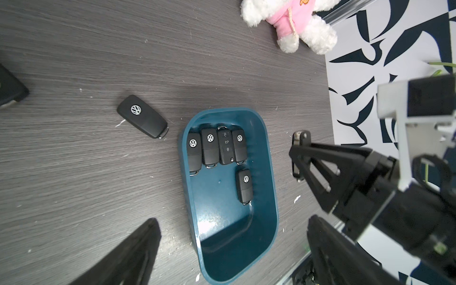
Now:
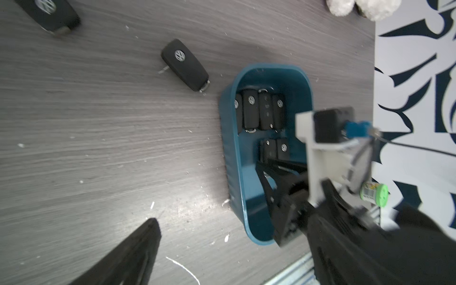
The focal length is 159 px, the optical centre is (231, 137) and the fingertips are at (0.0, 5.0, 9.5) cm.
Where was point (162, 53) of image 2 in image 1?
[118, 109]
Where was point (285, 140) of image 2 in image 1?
[247, 172]
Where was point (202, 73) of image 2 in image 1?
[160, 122]
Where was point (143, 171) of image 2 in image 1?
[101, 226]
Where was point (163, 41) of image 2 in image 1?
[119, 97]
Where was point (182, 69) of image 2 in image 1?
[139, 121]
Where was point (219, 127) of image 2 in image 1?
[180, 168]
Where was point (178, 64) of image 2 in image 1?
[135, 117]
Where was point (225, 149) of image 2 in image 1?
[184, 189]
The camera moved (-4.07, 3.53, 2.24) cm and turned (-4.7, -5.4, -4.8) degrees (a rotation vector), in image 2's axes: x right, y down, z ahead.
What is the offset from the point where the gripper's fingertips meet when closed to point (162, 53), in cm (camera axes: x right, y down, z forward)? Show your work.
Match in image 1: (118, 109)
Lens distortion: small, but non-square pixels can throw off triangulation
Depth by eye ≈ 20.1 cm
Right of the camera ≈ -8.7 cm
Down from the camera ≈ -10.0 cm
Offset = (right, down, depth) - fingertips = (-8.7, -10.0, 20.1) - (0.0, 5.0, 9.5) = (-8.7, -15.0, 10.6) cm
Between the fingers? no
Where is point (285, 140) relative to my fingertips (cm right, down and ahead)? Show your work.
Match in image 1: (247, 172)
Lens distortion: small
With the camera's turn undone = (247, 172) rotated by (4.7, 5.4, 4.8) degrees = (260, 161)
Shift in x = 260 - 285 = -25 px
Pixels from centre = 260 - 231 = 29 px
Depth = (focal length * move right - pixels from centre * move ahead) / shift = (159 * (-4.07) - 29 * 2.24) / (-25) = (-647.13 - 64.96) / (-25) = -712.09 / (-25) = 28.5 cm
Right of the camera = (x - centre x) * depth / focal length = (285 - 231) * 28.5 / 159 = 9.7 cm
Down from the camera = (y - centre y) * depth / focal length = (140 - 137) * 28.5 / 159 = 0.5 cm
Offset = (right, down, depth) - fingertips = (9.7, 0.5, 28.5) - (0.0, 5.0, 9.5) = (9.7, -4.5, 19.0) cm
Between the fingers? no
